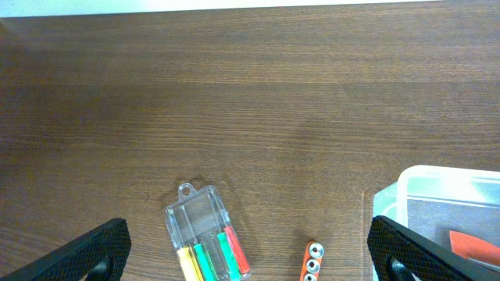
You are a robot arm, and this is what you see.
What 3D move, in the hand's own frame, puts the fingertips on the screwdriver case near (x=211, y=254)?
[1] 46 millimeters right, then 179 millimeters up, then 138 millimeters forward
[2] 46 millimeters right, then 179 millimeters down, then 138 millimeters forward
[3] 46 millimeters left, then 179 millimeters up, then 138 millimeters forward
[4] 46 millimeters left, then 179 millimeters down, then 138 millimeters forward
Answer: 4
